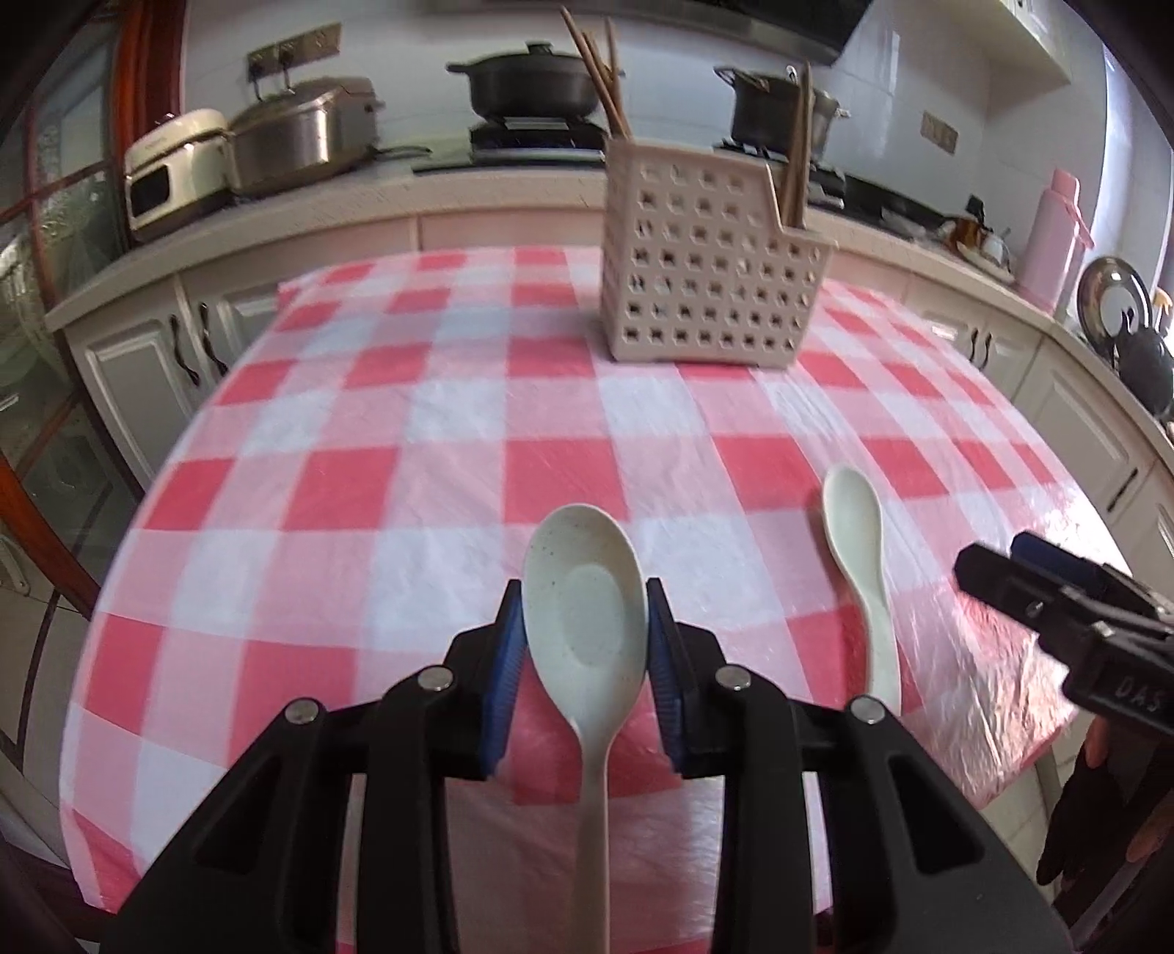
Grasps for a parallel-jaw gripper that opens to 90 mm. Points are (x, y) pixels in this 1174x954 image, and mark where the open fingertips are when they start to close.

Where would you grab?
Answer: [[813, 578], [897, 585]]

